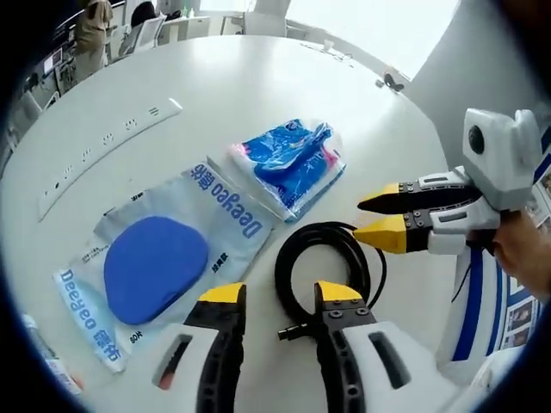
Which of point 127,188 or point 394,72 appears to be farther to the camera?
point 394,72

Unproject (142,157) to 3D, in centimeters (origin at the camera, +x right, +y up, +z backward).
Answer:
(-16.2, 5.7, -16.2)

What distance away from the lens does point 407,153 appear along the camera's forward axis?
365mm

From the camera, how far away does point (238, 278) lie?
127mm

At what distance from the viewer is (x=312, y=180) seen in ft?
0.667

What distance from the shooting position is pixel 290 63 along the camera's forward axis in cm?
45.0

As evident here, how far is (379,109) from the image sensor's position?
1.518 feet

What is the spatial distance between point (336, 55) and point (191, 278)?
55.80 inches

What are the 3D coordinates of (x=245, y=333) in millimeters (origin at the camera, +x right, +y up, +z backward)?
(-28, -104, -118)

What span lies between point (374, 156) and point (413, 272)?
21.1cm

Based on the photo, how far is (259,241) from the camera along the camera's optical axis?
0.139 meters

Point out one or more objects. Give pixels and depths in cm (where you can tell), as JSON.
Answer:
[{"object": "coiled black cable", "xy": [297, 249]}, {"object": "long white power strip", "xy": [112, 146]}, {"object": "round white table", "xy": [257, 78], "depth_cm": 32.3}, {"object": "blue tissue pack", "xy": [293, 163], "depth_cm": 18.3}, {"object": "blue cloth", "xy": [164, 258], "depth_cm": 11.7}]

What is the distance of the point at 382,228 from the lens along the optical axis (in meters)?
0.122

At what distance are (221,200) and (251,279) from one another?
7.2 centimetres

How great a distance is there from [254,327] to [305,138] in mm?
208

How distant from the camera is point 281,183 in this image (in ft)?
0.619

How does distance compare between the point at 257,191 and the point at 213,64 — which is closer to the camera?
the point at 257,191

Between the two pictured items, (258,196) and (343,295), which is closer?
(343,295)
